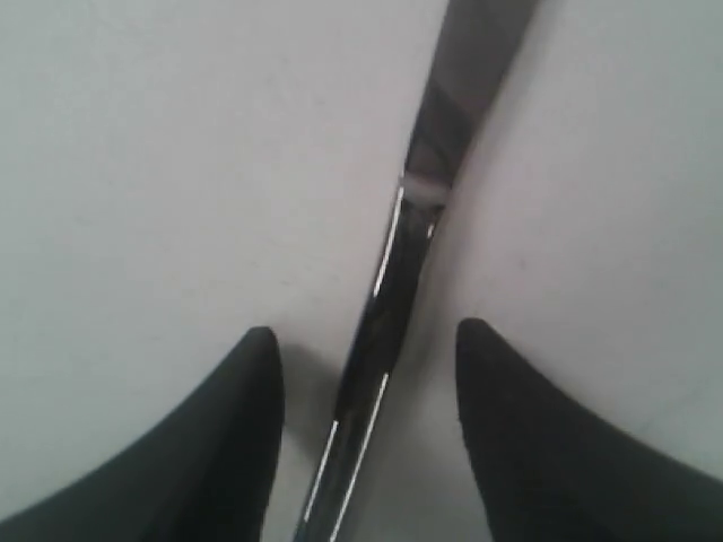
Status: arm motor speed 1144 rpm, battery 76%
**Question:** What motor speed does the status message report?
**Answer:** 1144 rpm

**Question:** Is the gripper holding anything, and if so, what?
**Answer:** No, it doesn't appear to be holding anything.

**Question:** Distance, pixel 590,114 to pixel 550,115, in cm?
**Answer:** 0.9 centimeters.

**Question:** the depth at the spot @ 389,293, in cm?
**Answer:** 12.6 centimeters.

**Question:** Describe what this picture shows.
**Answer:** A long, thin, shiny dark object that widens toward the top lies on a plain pale surface, with two dark gripper fingertips open on either side of it.

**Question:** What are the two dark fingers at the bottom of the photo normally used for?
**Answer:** Gripping and picking things up

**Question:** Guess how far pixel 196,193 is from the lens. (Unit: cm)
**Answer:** 12.2 centimeters.

